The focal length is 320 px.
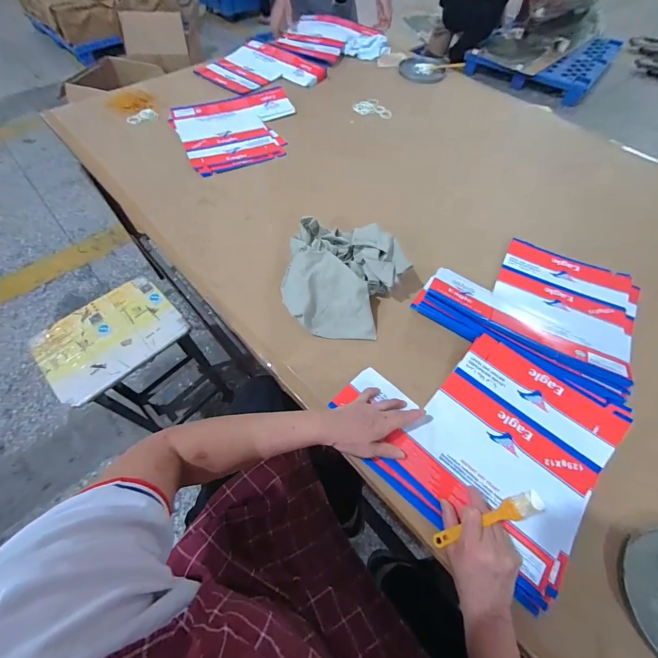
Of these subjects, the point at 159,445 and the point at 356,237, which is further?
the point at 356,237

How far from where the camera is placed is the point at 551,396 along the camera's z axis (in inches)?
20.10

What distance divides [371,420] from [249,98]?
107.3 centimetres

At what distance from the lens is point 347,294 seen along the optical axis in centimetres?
57.6

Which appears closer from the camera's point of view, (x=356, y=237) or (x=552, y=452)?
(x=552, y=452)

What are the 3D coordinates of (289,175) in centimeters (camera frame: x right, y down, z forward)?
(-10.4, -40.4, 84.4)

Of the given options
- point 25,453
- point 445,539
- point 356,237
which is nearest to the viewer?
point 445,539

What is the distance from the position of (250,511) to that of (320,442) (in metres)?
0.145

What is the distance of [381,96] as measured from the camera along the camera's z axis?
1073 mm

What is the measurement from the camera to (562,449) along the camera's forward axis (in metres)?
0.477

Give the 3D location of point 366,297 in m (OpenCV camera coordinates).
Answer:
(0.069, -0.057, 0.581)

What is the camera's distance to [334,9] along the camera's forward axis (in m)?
1.412

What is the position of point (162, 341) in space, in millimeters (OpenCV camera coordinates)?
(-386, 29, 742)

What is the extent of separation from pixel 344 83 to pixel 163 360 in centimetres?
121.6

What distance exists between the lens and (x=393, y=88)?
1.095 m

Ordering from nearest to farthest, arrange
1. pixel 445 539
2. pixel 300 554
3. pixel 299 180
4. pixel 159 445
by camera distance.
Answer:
pixel 159 445 < pixel 445 539 < pixel 300 554 < pixel 299 180

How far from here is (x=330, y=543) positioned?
517 millimetres

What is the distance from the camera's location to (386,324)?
631mm

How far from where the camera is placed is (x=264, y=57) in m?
1.136

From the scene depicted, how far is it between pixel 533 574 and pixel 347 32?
5.422ft

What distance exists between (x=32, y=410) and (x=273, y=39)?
1.636 meters

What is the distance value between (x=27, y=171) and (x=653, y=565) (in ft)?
9.860

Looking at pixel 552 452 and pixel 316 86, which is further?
pixel 316 86
